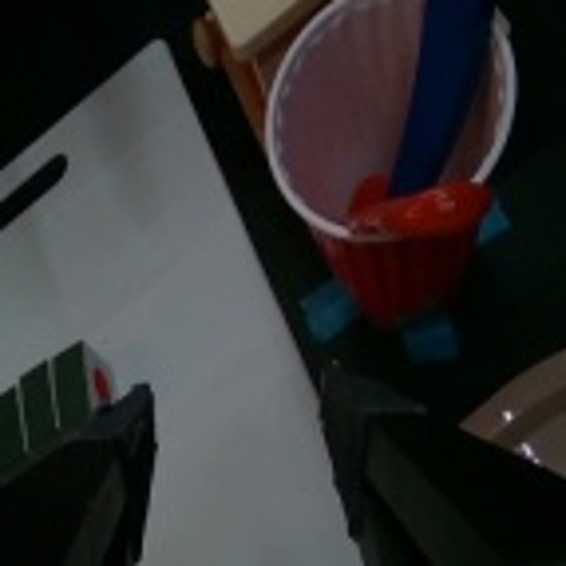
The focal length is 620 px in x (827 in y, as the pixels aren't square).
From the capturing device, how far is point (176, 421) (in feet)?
1.119

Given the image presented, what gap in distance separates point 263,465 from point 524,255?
0.155 meters

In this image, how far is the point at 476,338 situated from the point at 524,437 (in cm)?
4.3

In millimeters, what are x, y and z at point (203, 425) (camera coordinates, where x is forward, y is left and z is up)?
(336, 44, -59)

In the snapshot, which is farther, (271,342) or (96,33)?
(96,33)

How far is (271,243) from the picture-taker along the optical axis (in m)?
0.375

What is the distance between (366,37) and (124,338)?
18.8 centimetres

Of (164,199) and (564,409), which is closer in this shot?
(564,409)

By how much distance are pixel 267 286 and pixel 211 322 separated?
35 millimetres

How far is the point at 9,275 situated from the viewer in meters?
0.412

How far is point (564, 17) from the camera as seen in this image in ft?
1.244

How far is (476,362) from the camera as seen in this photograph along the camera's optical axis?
0.317 m

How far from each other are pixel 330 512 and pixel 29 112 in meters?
0.337

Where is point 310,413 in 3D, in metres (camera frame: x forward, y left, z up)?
(0.325, -0.014, -0.051)

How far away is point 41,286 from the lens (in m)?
0.401

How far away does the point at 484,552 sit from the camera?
78 mm

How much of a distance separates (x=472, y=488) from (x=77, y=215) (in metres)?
0.370

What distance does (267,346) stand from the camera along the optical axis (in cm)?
34.5

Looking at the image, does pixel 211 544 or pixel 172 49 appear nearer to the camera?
pixel 211 544

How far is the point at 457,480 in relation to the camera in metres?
0.093

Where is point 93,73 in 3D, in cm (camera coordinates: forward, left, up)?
(47.2, 14.6, 12.1)
